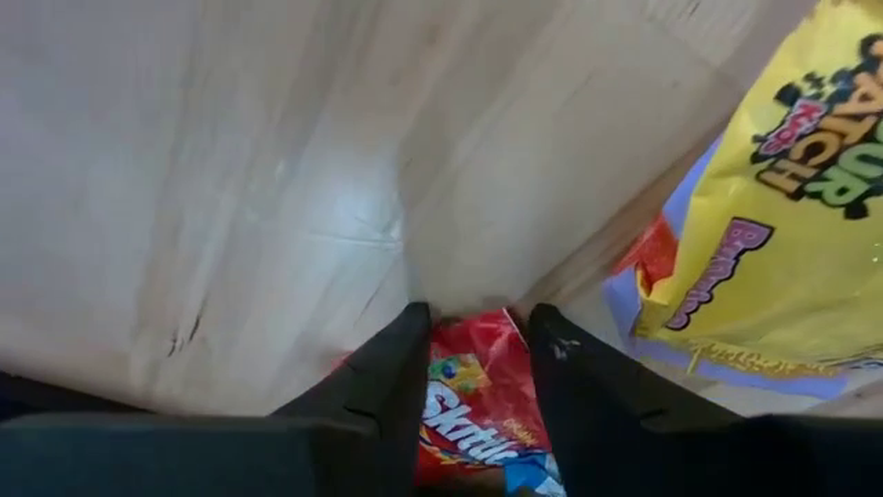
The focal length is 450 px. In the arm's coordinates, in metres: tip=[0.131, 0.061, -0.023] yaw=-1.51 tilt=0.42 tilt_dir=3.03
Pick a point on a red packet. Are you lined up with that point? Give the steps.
Red packet: at (467, 370)
Going straight down, the gripper lands at: (485, 330)
Gap right in the image ≈ -0.004 m
Gap up in the image ≈ -0.004 m
Image right, in the arm's axes = (cos(yaw), sin(yaw)) = (cos(-1.51), sin(-1.51)) = (0.061, -0.998)
Image up, in the arm's axes = (-sin(yaw), cos(yaw)) = (0.998, 0.061)
Move = gap right × image right + gap up × image up = -0.004 × (0.061, -0.998) + (-0.004) × (0.998, 0.061) = (-0.004, 0.004) m
New position = tip + move = (0.131, 0.061) + (-0.004, 0.004) = (0.127, 0.065) m
Length of the move = √((-0.004)² + 0.004²) = 0.006 m
Lined up (within 0.02 m)? 0.006 < 0.02, so yes
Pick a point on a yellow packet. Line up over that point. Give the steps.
Yellow packet: at (773, 206)
Going straight down, the gripper lands at: (485, 330)
Gap right in the image ≈ 0.036 m
Gap up in the image ≈ 0.052 m
Image right, in the arm's axes = (cos(yaw), sin(yaw)) = (cos(-1.51), sin(-1.51)) = (0.061, -0.998)
Image up, in the arm's axes = (-sin(yaw), cos(yaw)) = (0.998, 0.061)
Move = gap right × image right + gap up × image up = 0.036 × (0.061, -0.998) + 0.052 × (0.998, 0.061) = (0.054, -0.033) m
New position = tip + move = (0.131, 0.061) + (0.054, -0.033) = (0.185, 0.028) m
Length of the move = √(0.054² + (-0.033)²) = 0.063 m
Already lined up (within 0.02 m)? 0.063 ≥ 0.02, so no
